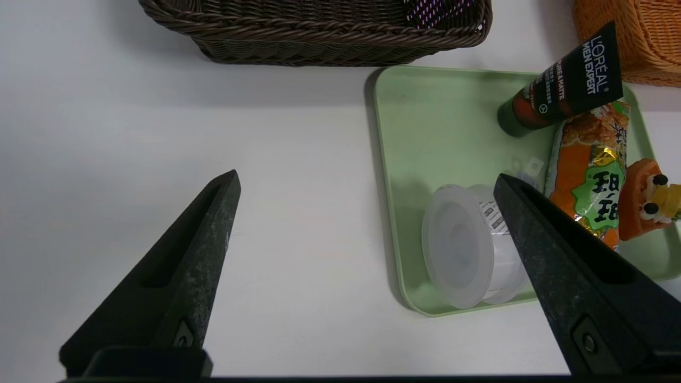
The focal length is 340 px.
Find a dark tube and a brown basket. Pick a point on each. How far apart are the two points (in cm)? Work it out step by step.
Dark tube: pixel (578, 85), depth: about 32.1 cm
Brown basket: pixel (289, 32), depth: about 26.3 cm
Gap across the image: about 26.5 cm
Depth gap = 32.1 - 26.3 = 5.8 cm
Straight-line distance = sqrt(gap across the image^2 + depth gap^2) = sqrt(26.5^2 + 5.8^2) = 27.1 cm
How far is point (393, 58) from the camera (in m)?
0.36
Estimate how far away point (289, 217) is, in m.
0.33
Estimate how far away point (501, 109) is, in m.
0.41
